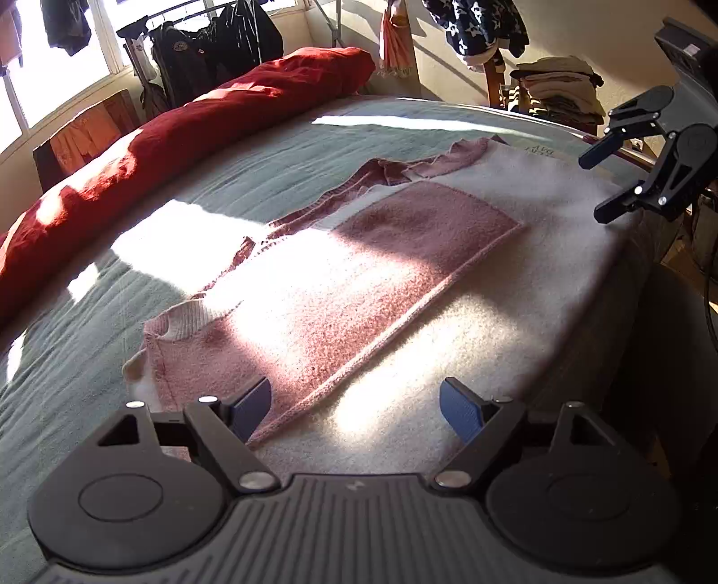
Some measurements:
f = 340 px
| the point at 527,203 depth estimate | 28 cm |
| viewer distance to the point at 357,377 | 19 cm |
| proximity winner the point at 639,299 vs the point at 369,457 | the point at 369,457 |
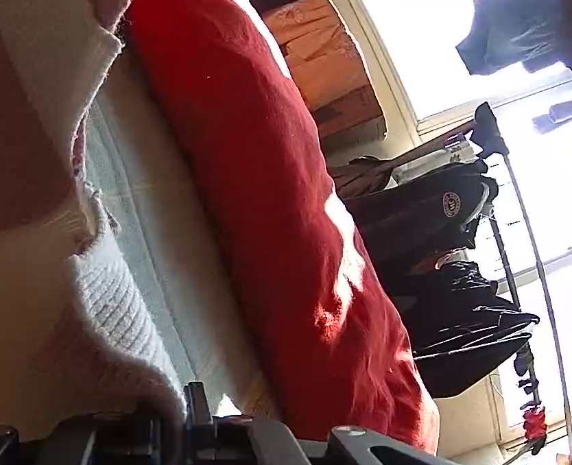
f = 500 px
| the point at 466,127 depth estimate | 162 cm |
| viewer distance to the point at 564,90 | 209 cm |
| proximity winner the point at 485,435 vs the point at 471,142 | the point at 471,142 |
